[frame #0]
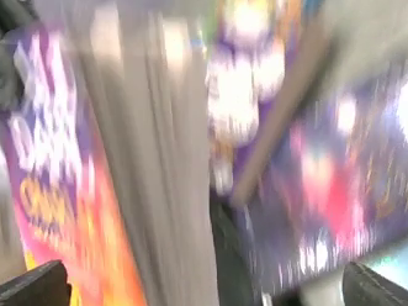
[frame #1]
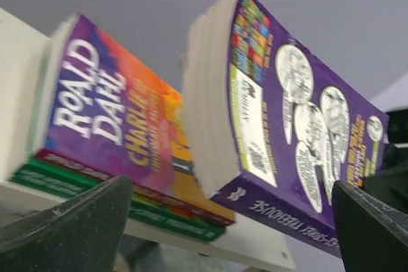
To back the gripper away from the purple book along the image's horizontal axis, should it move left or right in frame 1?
left
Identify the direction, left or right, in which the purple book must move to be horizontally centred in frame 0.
left
